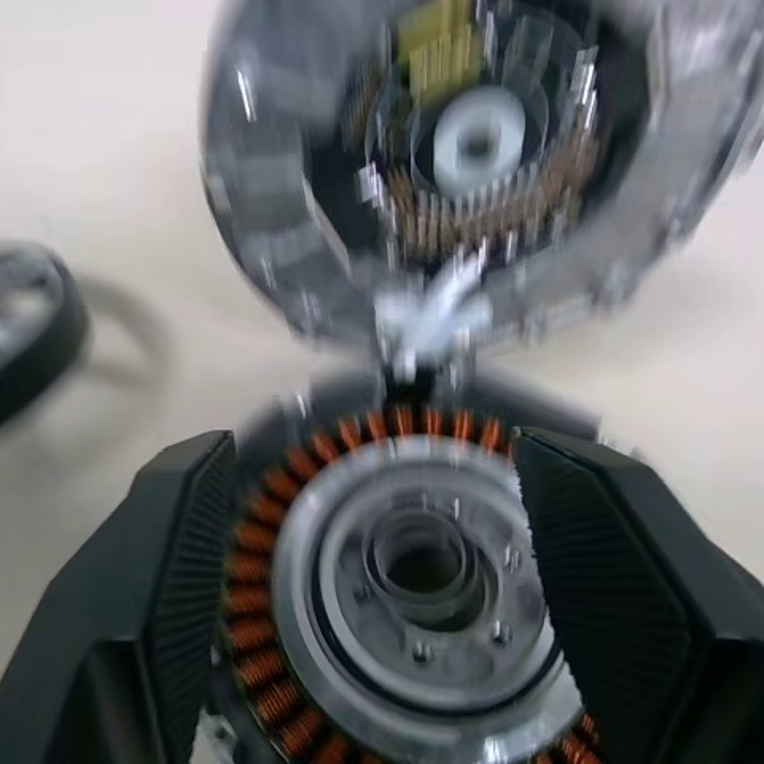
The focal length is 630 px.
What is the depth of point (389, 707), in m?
0.101
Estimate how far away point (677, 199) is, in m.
0.113
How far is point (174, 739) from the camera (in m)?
0.067
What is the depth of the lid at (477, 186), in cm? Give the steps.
Real size ~ 9.1 cm
Opposite edges: (206, 186), (718, 186)
Size in the image = 718 - 206 = 512 px
Distance = focal length * real size / size in the image = 630 * 9.1 / 512 = 11.2 cm
